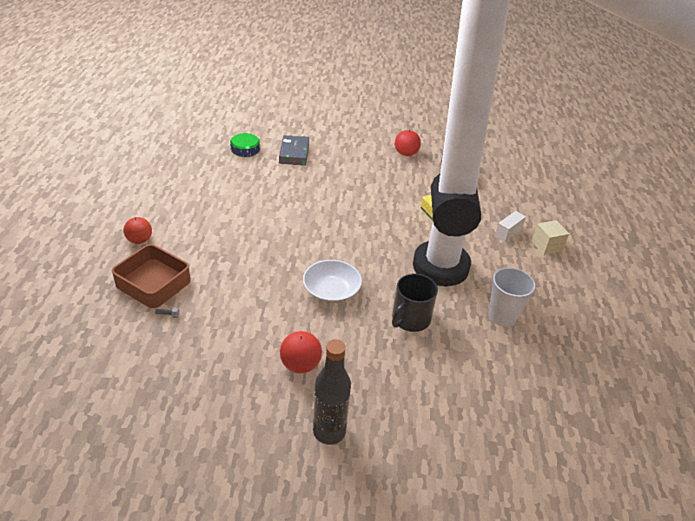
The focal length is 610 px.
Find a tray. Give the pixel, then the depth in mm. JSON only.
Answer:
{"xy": [151, 275], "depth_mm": 1367}

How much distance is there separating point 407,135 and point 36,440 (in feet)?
3.987

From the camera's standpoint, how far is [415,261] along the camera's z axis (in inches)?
55.85

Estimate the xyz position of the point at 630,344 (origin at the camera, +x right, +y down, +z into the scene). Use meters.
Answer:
(0.606, 0.180, 1.308)

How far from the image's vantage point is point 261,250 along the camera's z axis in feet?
4.788

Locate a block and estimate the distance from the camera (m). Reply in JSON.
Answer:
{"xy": [510, 226], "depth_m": 1.522}

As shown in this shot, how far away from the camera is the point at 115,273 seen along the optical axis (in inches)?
51.37

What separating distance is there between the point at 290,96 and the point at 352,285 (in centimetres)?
93.6

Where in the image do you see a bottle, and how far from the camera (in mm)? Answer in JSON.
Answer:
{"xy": [332, 396], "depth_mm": 988}

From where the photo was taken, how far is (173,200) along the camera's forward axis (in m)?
1.586

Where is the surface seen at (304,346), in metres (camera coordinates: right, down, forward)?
(-0.081, 0.161, 1.151)

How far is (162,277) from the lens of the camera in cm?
136.5

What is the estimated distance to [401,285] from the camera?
1.302m

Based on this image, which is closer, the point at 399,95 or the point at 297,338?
the point at 297,338

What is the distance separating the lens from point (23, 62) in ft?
6.966

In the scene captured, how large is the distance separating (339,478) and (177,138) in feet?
3.860

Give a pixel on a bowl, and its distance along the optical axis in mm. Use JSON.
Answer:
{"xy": [332, 280], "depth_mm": 1390}

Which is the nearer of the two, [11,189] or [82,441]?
[82,441]

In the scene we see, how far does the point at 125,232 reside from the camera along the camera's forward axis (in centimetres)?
141.5

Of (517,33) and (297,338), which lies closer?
(297,338)

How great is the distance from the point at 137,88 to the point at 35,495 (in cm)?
143.4
